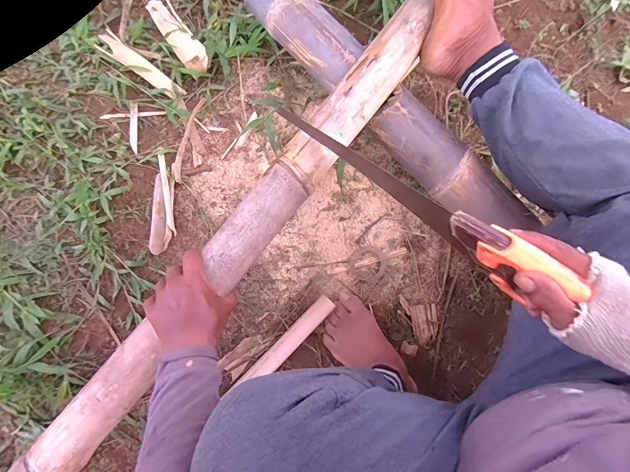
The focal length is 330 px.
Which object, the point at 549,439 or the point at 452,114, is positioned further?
the point at 452,114

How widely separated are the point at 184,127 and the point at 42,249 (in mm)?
358

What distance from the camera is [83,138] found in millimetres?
665

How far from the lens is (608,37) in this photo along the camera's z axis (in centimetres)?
76.2

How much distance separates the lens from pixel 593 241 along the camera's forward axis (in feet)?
1.331

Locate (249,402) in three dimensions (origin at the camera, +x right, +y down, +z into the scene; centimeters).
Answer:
(-5.1, 12.9, 25.3)

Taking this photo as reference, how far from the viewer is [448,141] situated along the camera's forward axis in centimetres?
55.0

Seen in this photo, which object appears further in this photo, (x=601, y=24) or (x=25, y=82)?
(x=601, y=24)

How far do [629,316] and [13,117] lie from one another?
101.0 centimetres

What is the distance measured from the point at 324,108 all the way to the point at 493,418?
458mm

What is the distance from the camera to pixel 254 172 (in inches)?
26.64

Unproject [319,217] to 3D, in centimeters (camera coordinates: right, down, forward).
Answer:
(0.9, -3.7, 65.7)

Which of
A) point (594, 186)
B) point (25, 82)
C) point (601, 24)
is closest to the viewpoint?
point (594, 186)

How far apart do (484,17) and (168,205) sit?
627 millimetres

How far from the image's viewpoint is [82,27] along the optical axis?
2.285ft

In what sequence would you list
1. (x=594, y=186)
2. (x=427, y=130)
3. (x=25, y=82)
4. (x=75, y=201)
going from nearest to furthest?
(x=594, y=186), (x=427, y=130), (x=75, y=201), (x=25, y=82)

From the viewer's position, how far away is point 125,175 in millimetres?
638

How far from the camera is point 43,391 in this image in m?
0.559

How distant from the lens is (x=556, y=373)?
39.2cm

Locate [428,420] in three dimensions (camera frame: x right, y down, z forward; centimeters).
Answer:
(11.4, 18.5, 32.7)

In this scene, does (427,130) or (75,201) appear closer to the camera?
(427,130)

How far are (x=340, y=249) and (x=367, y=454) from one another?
0.422 meters

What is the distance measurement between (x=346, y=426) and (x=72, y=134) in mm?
749
